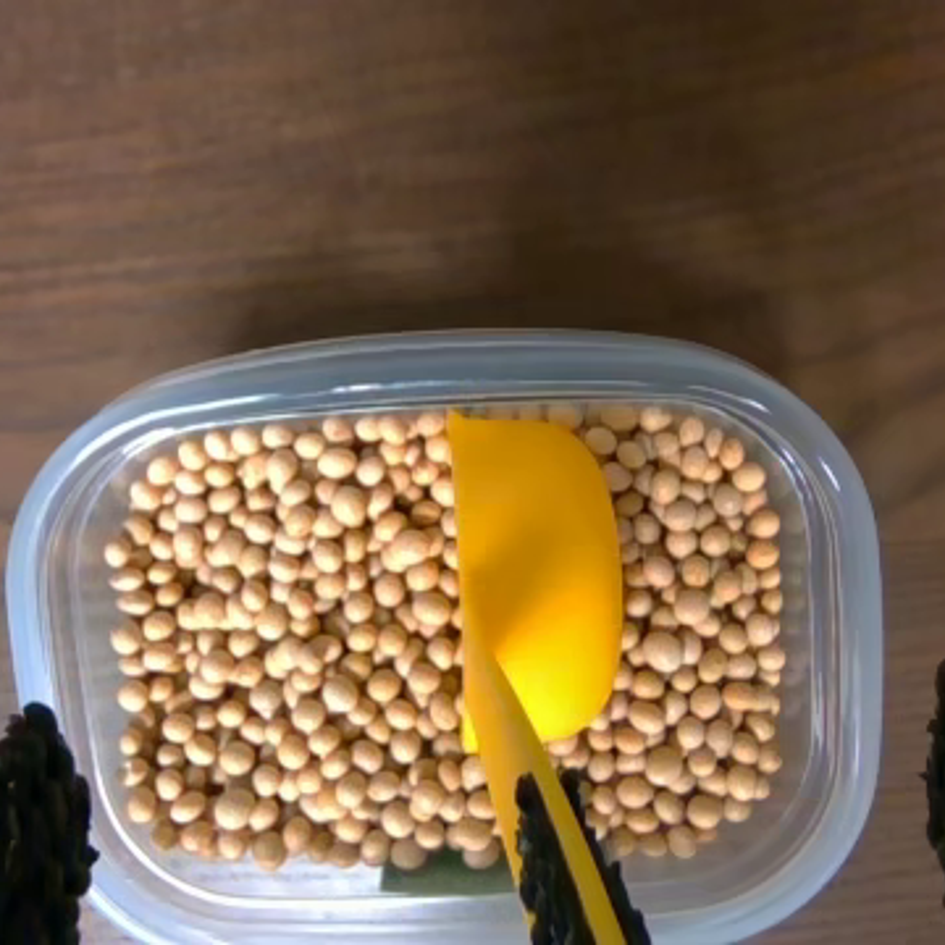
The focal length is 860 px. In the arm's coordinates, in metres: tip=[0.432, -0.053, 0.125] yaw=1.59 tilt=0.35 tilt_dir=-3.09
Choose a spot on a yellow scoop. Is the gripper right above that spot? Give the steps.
Yellow scoop: pixel (534, 510)
Where the gripper would land: (481, 647)
Error right in the image ≈ 0.009 m
Error up in the image ≈ 0.023 m
Image right, in the arm's axes = (cos(yaw), sin(yaw)) = (cos(1.59), sin(1.59)) = (-0.019, 1.000)
Image up, in the arm's axes = (-sin(yaw), cos(yaw)) = (-1.000, -0.019)
Move = error right × image right + error up × image up = 0.009 × (-0.019, 1.000) + 0.023 × (-1.000, -0.019) = (-0.023, 0.009) m
Goal = tip + move = (0.432, -0.053) + (-0.023, 0.009) = (0.409, -0.044) m
Length of the move = √((-0.023)² + 0.009²) = 0.025 m
Lined up (within 0.02 m)? 0.025 ≥ 0.02, so no
